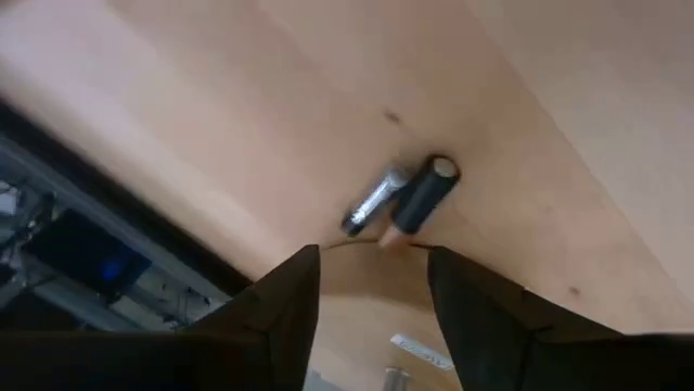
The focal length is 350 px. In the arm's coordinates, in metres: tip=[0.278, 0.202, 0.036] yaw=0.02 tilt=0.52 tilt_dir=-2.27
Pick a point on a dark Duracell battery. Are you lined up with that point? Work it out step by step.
Dark Duracell battery: pixel (437, 177)
Where the gripper would land: (409, 190)
Offset right in the picture ~ 0.009 m
Offset up in the picture ~ 0.009 m
Picture right, in the arm's axes = (cos(yaw), sin(yaw)) = (cos(0.02), sin(0.02)) = (1.000, 0.020)
Picture up, in the arm's axes = (-sin(yaw), cos(yaw)) = (-0.020, 1.000)
Move = offset right * picture right + offset up * picture up = 0.009 * (1.000, 0.020) + 0.009 * (-0.020, 1.000) = (0.009, 0.009) m
Goal = tip + move = (0.278, 0.202) + (0.009, 0.009) = (0.287, 0.211) m
Length of the move = sqrt(0.009**2 + 0.009**2) = 0.013 m
Lined up (within 0.02 m)? 0.013 < 0.02, so yes
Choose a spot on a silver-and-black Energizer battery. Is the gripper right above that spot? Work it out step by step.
Silver-and-black Energizer battery: pixel (394, 179)
Where the gripper would land: (409, 190)
Offset right in the picture ~ -0.007 m
Offset up in the picture ~ 0.002 m
Picture right, in the arm's axes = (cos(yaw), sin(yaw)) = (cos(0.02), sin(0.02)) = (1.000, 0.020)
Picture up, in the arm's axes = (-sin(yaw), cos(yaw)) = (-0.020, 1.000)
Move = offset right * picture right + offset up * picture up = -0.007 * (1.000, 0.020) + 0.002 * (-0.020, 1.000) = (-0.007, 0.002) m
Goal = tip + move = (0.278, 0.202) + (-0.007, 0.002) = (0.271, 0.204) m
Length of the move = sqrt((-0.007)**2 + 0.002**2) = 0.007 m
Lined up (within 0.02 m)? 0.007 < 0.02, so yes
